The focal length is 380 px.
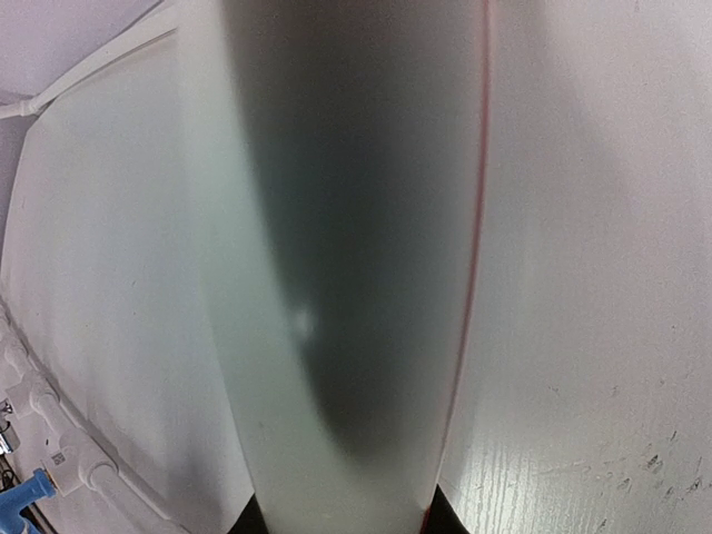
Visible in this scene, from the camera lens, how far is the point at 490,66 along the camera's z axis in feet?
0.51

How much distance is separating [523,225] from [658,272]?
60mm

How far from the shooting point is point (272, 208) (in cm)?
20.3

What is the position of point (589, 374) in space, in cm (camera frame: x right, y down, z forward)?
(9.3, 4.1, 12.4)

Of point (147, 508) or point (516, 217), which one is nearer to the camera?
point (516, 217)

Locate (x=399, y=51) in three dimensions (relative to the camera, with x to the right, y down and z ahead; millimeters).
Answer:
(27, -111, 175)

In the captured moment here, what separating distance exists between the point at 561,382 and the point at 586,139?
9.9 centimetres

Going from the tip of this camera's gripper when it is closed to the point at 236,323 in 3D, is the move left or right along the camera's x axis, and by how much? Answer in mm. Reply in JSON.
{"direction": "left", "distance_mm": 65}

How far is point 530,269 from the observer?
0.460 ft

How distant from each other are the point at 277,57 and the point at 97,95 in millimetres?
321

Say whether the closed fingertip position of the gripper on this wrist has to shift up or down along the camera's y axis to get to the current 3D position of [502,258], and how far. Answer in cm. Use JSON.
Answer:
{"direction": "up", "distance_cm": 5.5}

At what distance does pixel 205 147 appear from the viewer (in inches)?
9.41

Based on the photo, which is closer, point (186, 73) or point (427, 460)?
point (427, 460)

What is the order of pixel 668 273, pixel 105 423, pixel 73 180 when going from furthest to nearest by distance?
pixel 73 180
pixel 105 423
pixel 668 273

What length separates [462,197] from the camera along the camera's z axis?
154 millimetres

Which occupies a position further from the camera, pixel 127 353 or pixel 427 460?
pixel 127 353

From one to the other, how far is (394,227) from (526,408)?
9.5 centimetres

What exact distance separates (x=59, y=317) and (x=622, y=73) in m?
0.52

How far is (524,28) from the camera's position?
0.486 feet

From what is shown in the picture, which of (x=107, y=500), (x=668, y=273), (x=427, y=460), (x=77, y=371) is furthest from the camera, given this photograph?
(x=77, y=371)

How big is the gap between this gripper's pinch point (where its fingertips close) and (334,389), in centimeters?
8.0

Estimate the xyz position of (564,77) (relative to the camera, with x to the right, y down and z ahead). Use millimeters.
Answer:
(97, -85, 138)

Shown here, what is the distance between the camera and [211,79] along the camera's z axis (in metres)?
0.25

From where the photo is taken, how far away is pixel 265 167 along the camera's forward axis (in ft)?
0.69

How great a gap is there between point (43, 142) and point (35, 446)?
486 mm

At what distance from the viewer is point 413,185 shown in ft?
0.54

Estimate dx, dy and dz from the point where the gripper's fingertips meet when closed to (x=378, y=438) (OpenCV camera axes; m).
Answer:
(0.012, 0.026, 0.067)
